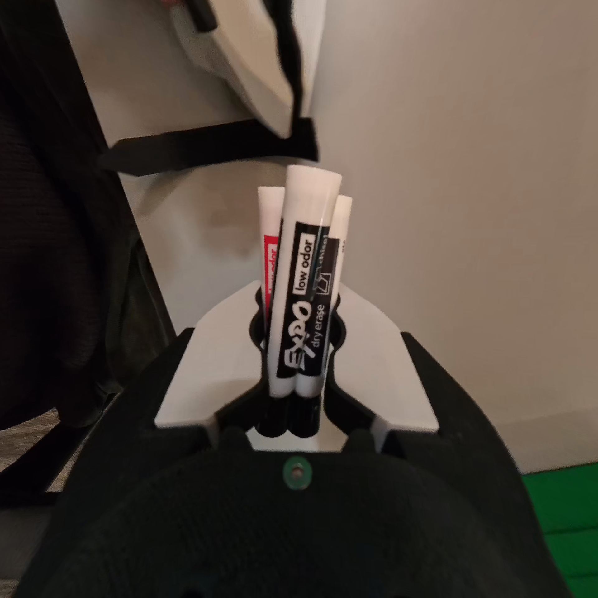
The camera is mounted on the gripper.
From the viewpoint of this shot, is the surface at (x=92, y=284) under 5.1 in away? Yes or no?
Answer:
no
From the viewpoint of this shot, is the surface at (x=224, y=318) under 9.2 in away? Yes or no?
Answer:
yes
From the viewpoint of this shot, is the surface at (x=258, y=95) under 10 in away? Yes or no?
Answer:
yes
